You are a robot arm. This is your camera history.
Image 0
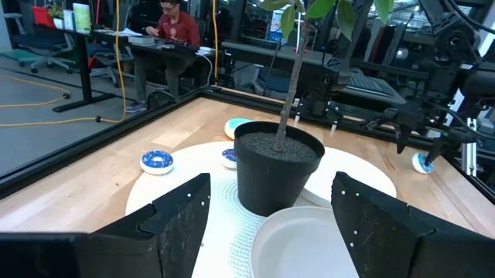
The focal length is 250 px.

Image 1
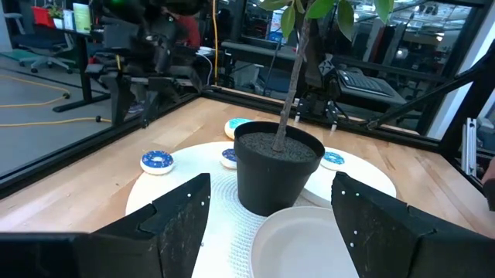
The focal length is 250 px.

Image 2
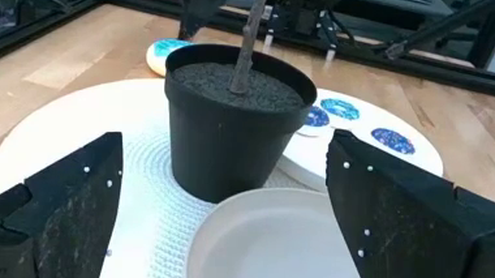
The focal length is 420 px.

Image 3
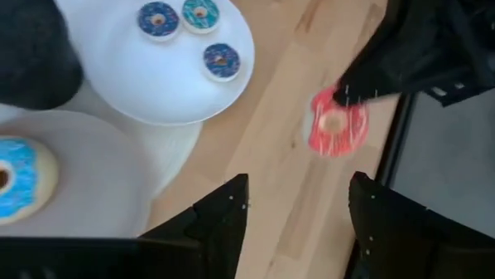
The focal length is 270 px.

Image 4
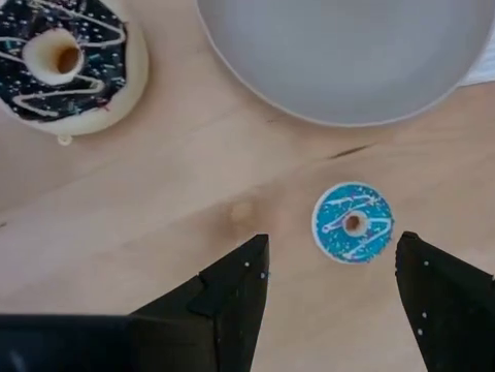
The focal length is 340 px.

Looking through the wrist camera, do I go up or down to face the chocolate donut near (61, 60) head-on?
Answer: Up
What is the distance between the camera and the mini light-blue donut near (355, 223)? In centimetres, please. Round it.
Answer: 20 centimeters
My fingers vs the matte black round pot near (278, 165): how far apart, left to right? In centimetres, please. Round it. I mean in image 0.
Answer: Right 2 centimeters
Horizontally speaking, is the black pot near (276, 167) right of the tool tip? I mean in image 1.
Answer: Yep
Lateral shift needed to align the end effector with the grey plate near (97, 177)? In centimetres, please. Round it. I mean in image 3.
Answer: Left 19 centimeters
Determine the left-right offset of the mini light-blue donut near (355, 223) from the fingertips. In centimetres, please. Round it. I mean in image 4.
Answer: Right 3 centimeters
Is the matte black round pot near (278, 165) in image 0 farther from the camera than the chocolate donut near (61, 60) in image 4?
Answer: Yep
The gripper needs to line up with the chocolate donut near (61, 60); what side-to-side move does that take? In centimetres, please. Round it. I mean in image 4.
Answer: Left 14 centimeters
